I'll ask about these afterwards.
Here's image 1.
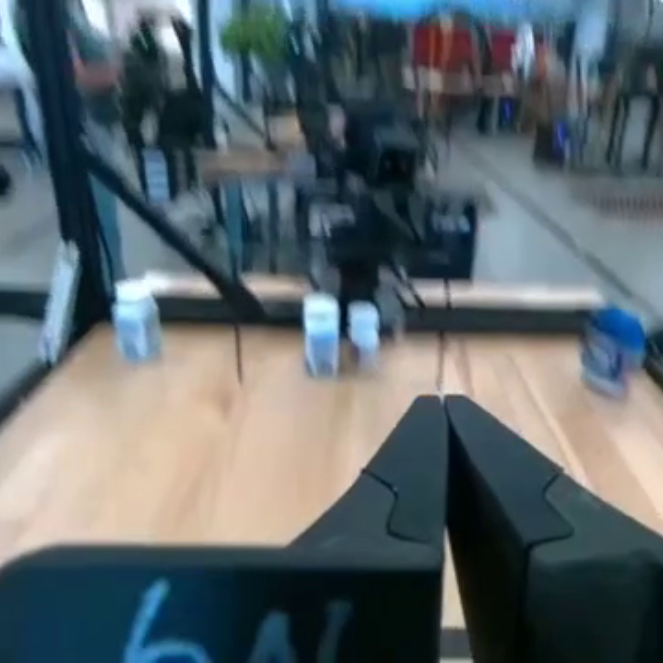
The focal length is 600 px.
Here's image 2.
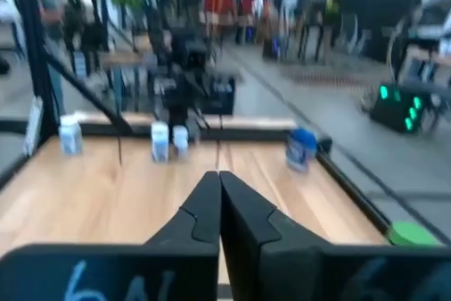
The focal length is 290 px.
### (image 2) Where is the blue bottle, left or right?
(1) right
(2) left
(1) right

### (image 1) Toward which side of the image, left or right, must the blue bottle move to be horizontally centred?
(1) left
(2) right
(1) left

